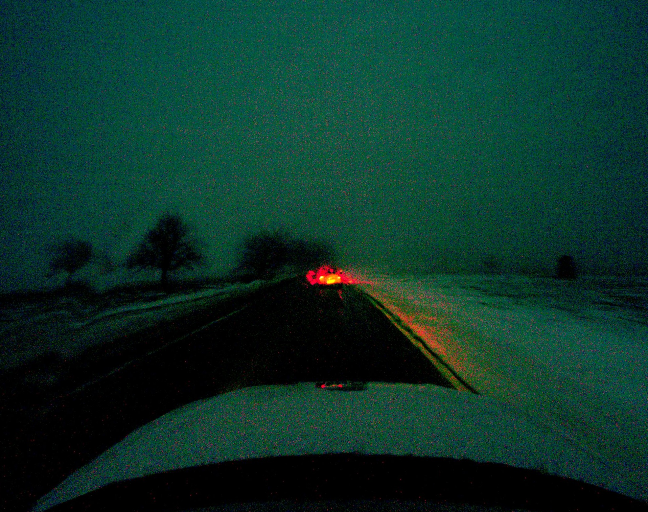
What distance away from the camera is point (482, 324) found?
8284 mm

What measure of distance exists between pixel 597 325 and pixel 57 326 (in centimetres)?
1504

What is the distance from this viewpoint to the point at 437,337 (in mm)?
6299

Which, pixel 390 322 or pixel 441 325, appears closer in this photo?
pixel 441 325

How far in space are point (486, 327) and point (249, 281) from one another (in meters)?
26.6

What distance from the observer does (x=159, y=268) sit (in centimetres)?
2713

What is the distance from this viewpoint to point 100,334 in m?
7.63

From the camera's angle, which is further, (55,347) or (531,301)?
(531,301)

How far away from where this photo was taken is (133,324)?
8957 mm

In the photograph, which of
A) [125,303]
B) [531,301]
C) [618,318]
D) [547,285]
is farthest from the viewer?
[547,285]

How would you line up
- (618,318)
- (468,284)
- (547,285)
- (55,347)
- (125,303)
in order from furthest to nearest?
(468,284)
(547,285)
(125,303)
(618,318)
(55,347)

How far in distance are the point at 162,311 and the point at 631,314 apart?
16.0 meters

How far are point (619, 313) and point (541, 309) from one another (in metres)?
2.19

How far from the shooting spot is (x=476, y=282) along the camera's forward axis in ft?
88.4

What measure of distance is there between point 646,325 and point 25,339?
15.6m

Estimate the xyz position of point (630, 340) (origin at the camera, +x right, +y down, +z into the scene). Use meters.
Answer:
(6.62, 1.80, 6.54)

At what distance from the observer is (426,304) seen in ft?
41.3

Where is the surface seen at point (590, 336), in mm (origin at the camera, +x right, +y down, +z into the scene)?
(6048, 1788, 6914)

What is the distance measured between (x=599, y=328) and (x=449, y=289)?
520 inches

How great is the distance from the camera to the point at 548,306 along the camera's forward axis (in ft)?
38.9

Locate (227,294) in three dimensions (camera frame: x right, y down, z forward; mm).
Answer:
(-5396, 2151, 18284)

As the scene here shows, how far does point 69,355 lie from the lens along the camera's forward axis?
18.6 feet

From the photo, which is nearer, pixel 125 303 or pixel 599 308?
pixel 599 308
